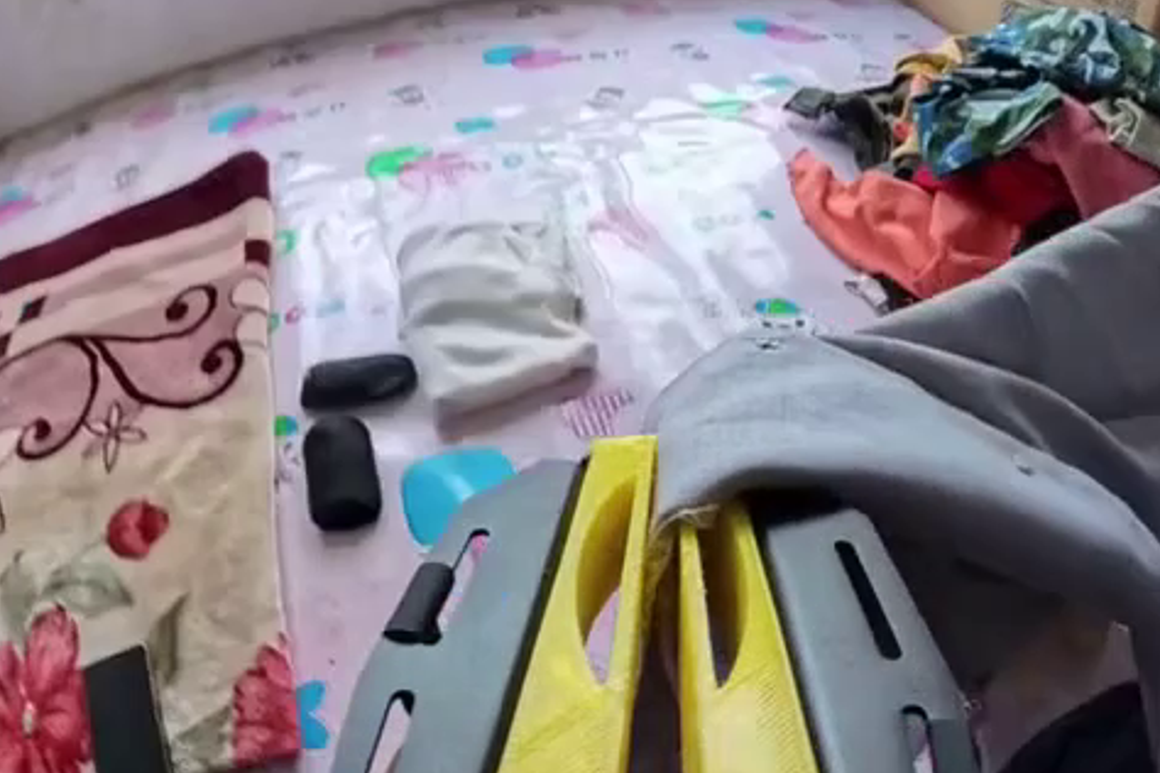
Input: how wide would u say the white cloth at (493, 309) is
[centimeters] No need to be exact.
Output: 25 cm or so.
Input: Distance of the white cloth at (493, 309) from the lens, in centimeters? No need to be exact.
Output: The camera is 91 cm from the white cloth at (493, 309).
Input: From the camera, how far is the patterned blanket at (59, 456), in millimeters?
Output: I'd say 782 mm.
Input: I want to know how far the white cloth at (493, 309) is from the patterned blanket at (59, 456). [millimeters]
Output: I get 671 mm.
